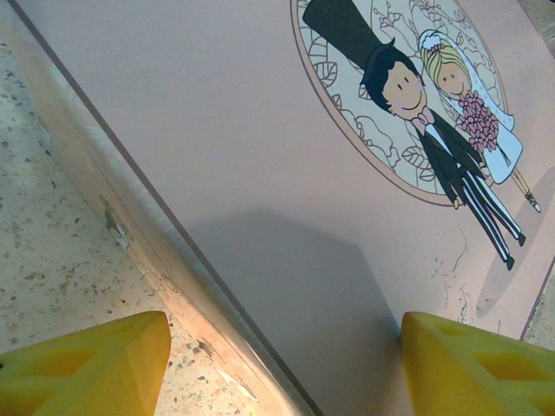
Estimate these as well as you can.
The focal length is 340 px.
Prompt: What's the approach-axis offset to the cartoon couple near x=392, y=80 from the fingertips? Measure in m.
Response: 0.063

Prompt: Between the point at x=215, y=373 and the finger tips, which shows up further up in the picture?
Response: the finger tips

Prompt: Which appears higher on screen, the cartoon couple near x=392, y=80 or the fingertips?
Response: the cartoon couple near x=392, y=80

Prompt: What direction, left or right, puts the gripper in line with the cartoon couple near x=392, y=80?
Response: right

